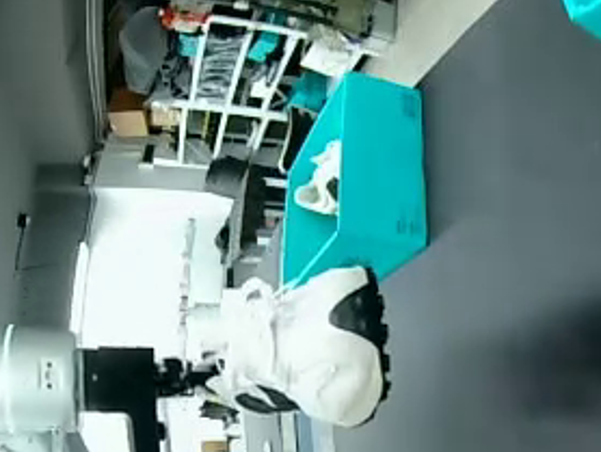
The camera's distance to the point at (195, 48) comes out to 353 centimeters.
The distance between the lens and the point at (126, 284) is 483 centimeters.
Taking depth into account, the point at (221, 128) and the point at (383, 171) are 428 centimeters apart.
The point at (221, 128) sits 473 centimeters from the camera.
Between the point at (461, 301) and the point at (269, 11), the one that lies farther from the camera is the point at (269, 11).
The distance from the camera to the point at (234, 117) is 489 centimeters.
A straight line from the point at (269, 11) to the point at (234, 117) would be 184 centimeters long.
